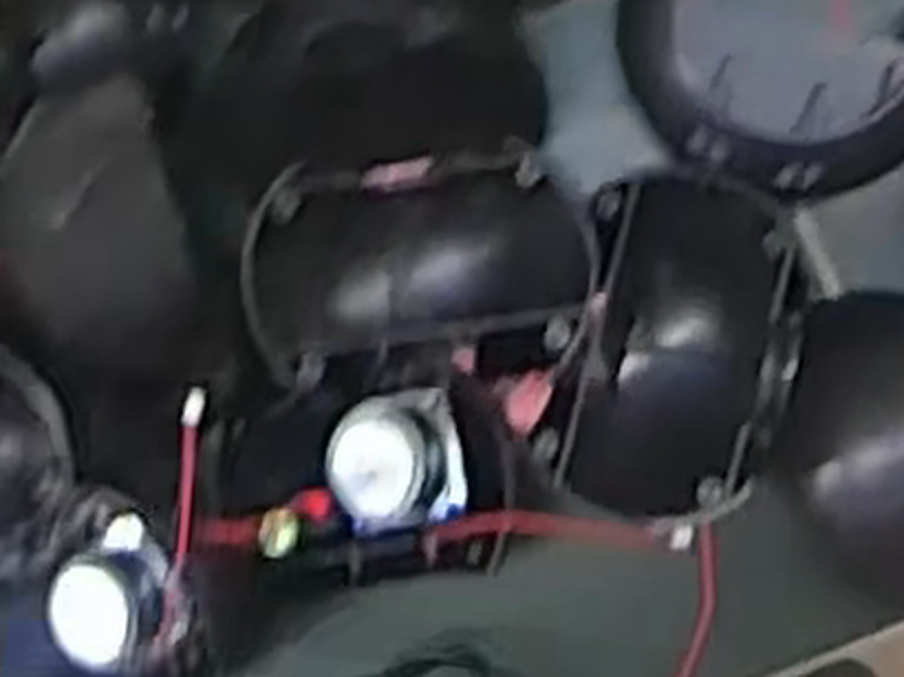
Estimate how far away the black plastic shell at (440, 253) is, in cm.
67.1
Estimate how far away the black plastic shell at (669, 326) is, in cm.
67.8
